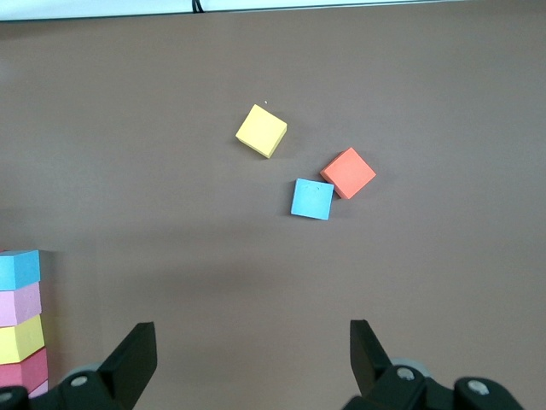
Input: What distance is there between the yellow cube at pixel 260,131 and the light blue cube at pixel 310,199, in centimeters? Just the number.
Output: 13.7
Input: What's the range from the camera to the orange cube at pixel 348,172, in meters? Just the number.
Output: 0.532
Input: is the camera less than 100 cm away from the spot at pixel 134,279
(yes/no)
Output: yes
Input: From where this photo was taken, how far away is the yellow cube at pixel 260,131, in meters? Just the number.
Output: 0.531
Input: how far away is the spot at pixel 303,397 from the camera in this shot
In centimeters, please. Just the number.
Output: 61.1
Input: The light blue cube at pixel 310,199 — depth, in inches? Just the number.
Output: 21.2
